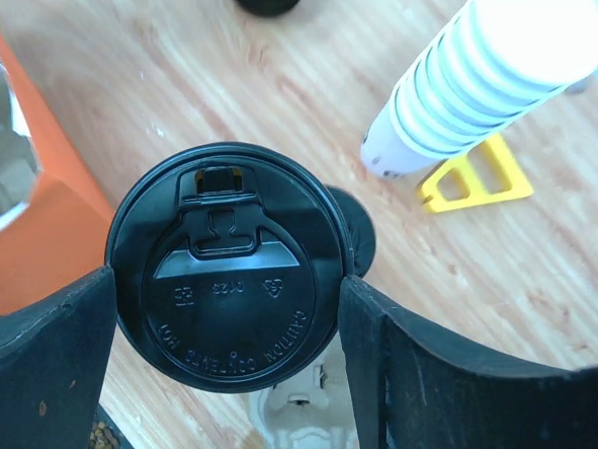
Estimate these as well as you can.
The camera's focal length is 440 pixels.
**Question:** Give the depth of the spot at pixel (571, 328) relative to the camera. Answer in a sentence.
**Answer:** The camera is separated from the spot at pixel (571, 328) by 0.526 metres.

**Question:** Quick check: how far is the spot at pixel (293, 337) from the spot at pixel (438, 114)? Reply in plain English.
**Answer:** Straight-line distance, the spot at pixel (293, 337) to the spot at pixel (438, 114): 0.266 metres.

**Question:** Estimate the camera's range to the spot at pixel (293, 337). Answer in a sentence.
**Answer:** The depth of the spot at pixel (293, 337) is 0.145 metres.

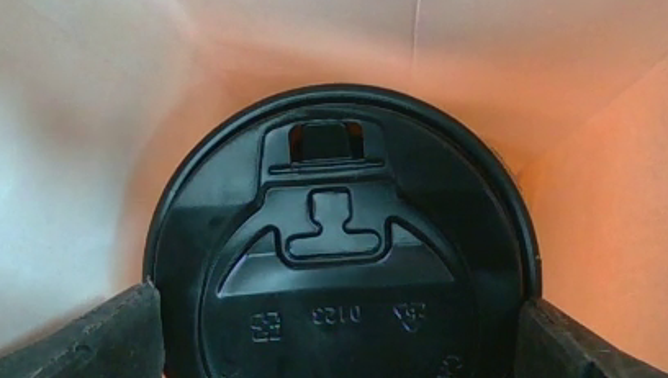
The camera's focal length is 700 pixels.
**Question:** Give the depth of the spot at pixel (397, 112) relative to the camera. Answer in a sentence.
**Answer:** The camera is separated from the spot at pixel (397, 112) by 0.150 metres.

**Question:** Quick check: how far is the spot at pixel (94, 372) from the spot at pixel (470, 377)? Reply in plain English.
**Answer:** Straight-line distance, the spot at pixel (94, 372) to the spot at pixel (470, 377): 0.074 metres.

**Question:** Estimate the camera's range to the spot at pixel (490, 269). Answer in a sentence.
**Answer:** The depth of the spot at pixel (490, 269) is 0.145 metres.

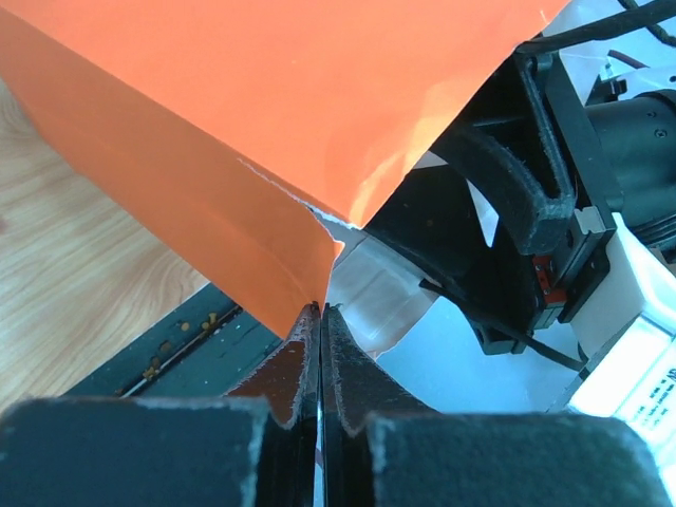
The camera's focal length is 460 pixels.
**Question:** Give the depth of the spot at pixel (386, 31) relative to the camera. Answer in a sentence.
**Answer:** The camera is separated from the spot at pixel (386, 31) by 0.114 metres.

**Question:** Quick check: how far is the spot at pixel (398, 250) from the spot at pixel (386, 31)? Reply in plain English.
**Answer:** Straight-line distance, the spot at pixel (398, 250) to the spot at pixel (386, 31): 0.131 metres.

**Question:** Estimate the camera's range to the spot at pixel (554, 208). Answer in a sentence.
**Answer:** The depth of the spot at pixel (554, 208) is 0.117 metres.

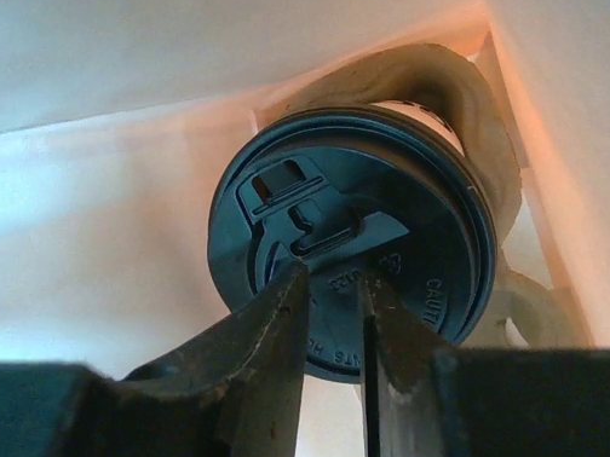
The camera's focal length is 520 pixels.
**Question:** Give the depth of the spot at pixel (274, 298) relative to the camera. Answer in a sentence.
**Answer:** The camera is separated from the spot at pixel (274, 298) by 0.116 metres.

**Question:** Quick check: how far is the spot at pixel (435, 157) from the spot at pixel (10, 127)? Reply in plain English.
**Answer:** Straight-line distance, the spot at pixel (435, 157) to the spot at pixel (10, 127): 0.176 metres.

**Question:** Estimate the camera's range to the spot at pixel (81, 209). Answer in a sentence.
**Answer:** The depth of the spot at pixel (81, 209) is 0.230 metres.

